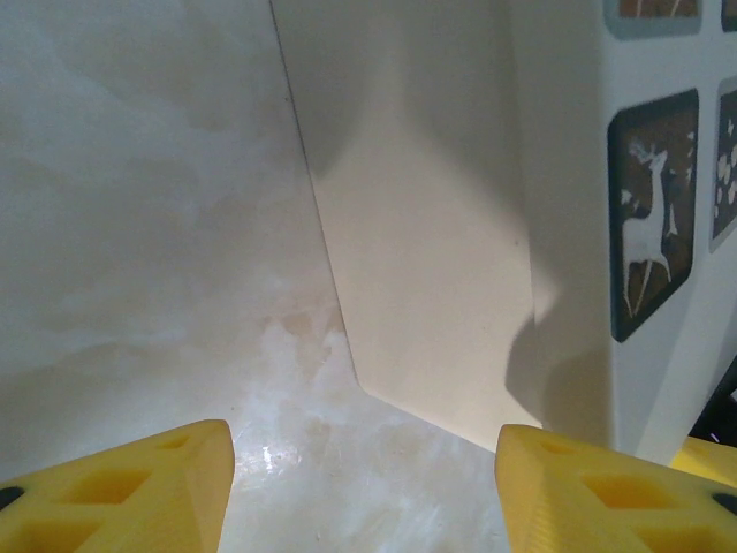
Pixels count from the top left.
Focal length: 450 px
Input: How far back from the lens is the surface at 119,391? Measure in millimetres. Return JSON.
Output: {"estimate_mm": 105}
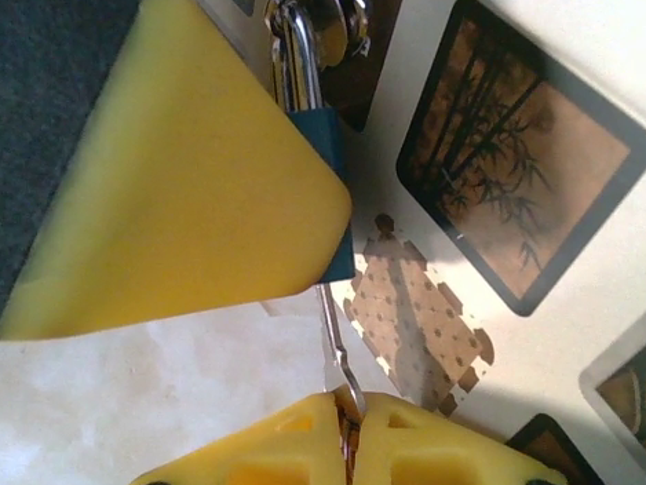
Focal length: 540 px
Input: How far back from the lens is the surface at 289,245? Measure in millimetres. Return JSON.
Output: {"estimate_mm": 67}
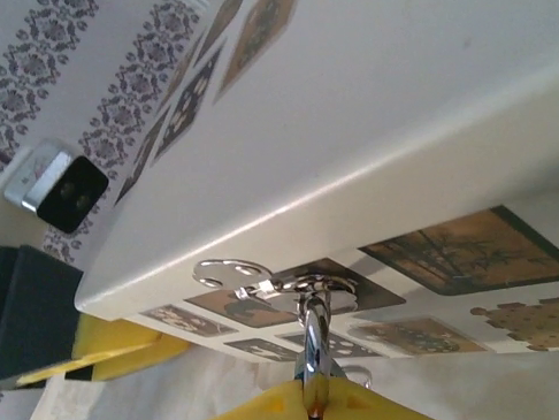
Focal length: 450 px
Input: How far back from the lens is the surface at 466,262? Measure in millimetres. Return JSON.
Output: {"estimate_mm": 72}
